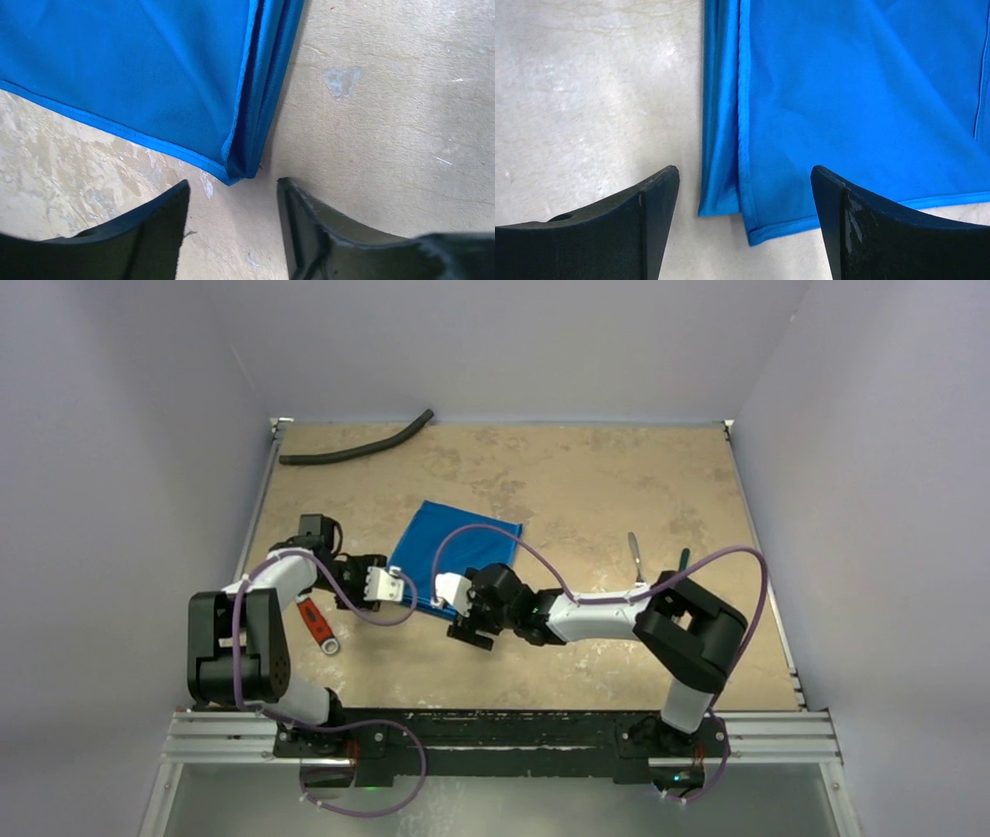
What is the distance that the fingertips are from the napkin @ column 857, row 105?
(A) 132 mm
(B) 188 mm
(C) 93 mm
(C)
